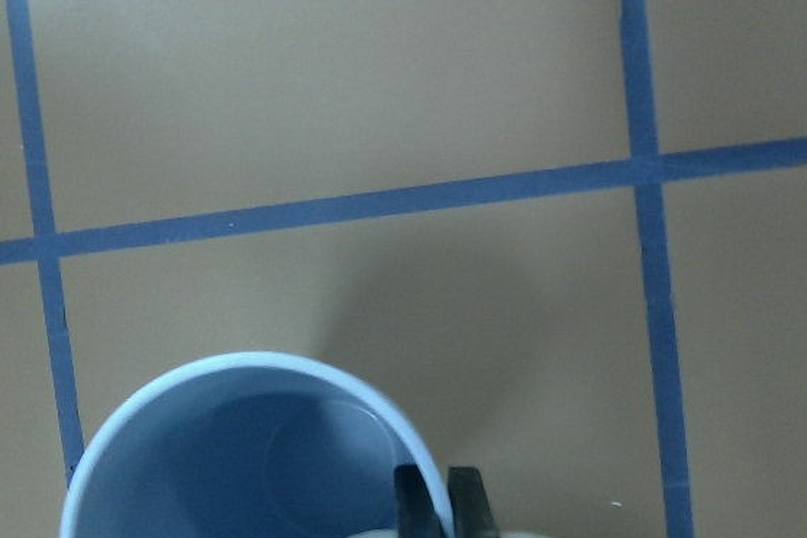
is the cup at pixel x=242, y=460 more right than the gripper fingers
No.
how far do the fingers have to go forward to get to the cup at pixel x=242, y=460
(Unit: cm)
Approximately 6.1 cm.
